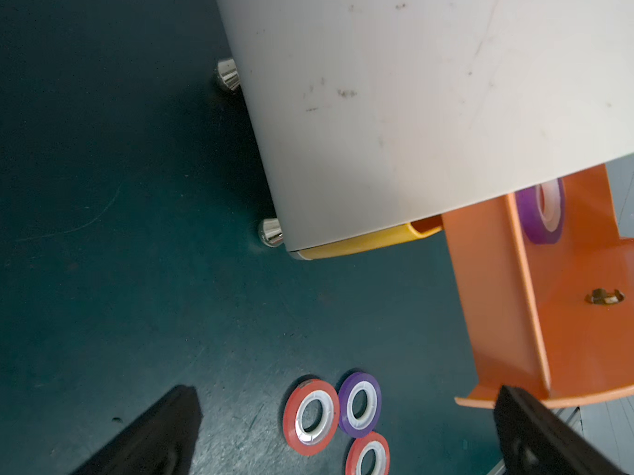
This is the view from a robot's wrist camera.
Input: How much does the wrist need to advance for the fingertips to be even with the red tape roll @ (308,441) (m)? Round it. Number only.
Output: 0.10
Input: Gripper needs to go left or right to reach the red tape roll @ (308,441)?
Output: left
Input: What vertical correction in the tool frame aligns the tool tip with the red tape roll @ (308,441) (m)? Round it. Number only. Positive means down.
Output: 0.18
